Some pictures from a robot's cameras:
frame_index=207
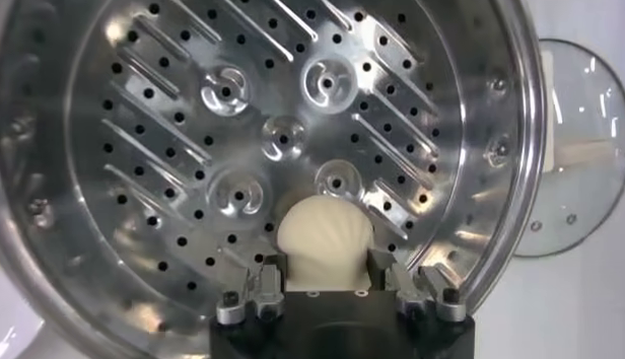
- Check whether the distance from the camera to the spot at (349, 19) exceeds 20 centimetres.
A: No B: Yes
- B
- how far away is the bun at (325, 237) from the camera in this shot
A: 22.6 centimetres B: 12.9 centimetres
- A
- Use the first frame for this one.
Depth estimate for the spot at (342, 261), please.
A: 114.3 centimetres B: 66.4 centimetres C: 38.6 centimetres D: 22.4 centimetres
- D
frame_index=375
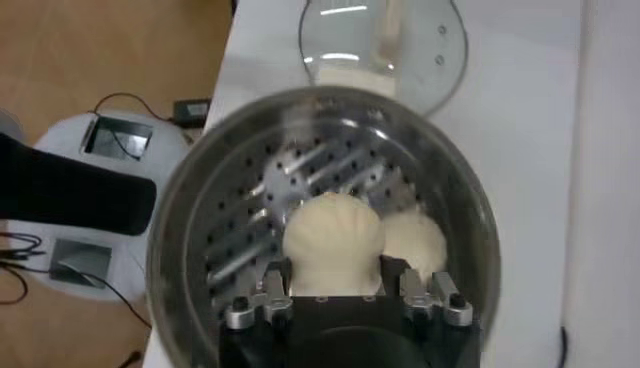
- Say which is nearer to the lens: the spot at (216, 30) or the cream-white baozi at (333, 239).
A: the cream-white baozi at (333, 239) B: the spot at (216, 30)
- A
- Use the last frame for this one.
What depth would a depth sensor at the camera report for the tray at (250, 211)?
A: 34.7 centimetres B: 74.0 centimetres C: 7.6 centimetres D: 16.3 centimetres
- A
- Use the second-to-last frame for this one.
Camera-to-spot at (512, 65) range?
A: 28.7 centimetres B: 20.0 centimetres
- B
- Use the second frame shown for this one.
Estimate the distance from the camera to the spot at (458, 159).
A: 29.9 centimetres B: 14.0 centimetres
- A
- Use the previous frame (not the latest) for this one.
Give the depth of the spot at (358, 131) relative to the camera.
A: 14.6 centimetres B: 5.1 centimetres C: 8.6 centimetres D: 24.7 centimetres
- D
